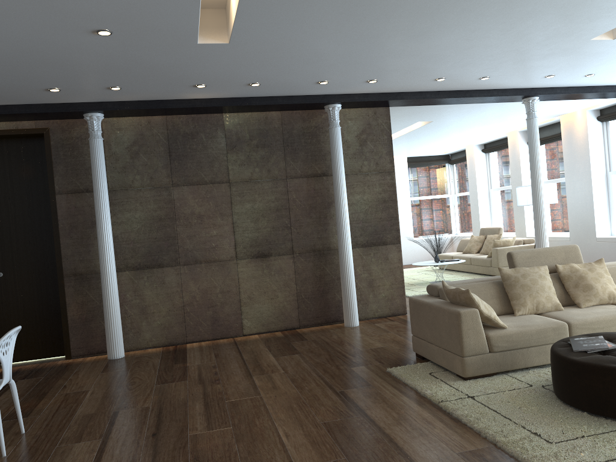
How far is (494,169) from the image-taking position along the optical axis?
43.9 ft

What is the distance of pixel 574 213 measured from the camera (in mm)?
10232

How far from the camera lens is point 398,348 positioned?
5.60 meters

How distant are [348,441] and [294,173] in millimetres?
4299

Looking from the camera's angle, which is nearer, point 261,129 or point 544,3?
point 544,3

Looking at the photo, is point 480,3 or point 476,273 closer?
point 480,3

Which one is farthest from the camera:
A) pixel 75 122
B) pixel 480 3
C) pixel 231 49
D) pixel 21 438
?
pixel 75 122

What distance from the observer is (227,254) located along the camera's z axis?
22.6 ft

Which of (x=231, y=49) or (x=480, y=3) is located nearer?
(x=480, y=3)

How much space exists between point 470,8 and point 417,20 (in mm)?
430

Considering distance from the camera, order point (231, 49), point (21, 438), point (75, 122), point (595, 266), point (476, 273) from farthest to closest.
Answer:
point (476, 273), point (75, 122), point (595, 266), point (231, 49), point (21, 438)

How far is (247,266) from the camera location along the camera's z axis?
695 centimetres

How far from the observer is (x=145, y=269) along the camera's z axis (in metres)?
6.66

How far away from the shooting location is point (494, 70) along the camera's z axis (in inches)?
248

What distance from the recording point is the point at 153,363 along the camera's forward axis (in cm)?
591

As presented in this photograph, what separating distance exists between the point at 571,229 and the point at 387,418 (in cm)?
820

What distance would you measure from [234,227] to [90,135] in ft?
6.66

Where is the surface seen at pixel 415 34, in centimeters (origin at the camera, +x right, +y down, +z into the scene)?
(97, -176, 479)

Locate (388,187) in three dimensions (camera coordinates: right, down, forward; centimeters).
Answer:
(112, -60, 740)

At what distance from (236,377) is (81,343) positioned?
2527 mm

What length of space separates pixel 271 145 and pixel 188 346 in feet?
9.09

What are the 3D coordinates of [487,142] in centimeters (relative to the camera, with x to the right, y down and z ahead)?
(448, -220, 1331)

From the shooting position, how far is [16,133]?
6.33 m
